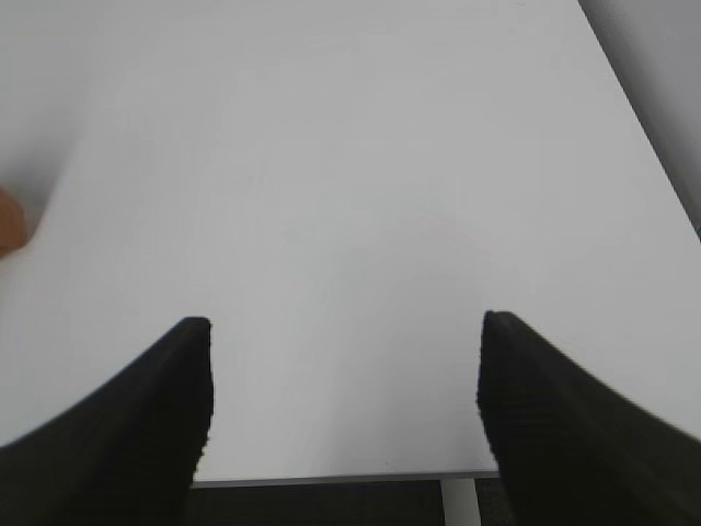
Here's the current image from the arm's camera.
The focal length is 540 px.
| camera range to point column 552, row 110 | 51 centimeters |
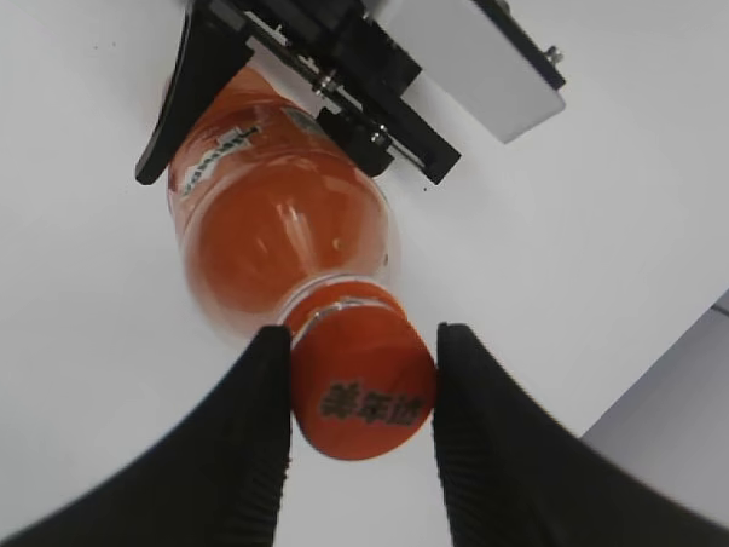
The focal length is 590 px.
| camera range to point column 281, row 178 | 15 centimeters |
